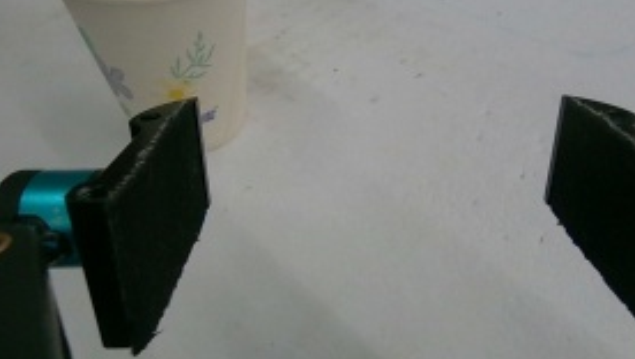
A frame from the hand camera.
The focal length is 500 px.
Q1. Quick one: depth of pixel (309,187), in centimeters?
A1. 21.0

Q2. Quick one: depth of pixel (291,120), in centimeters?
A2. 23.8

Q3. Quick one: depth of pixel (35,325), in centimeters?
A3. 5.7

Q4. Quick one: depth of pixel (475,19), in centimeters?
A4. 29.8

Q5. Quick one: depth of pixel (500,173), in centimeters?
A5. 21.3

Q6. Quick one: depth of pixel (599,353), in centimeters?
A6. 16.0

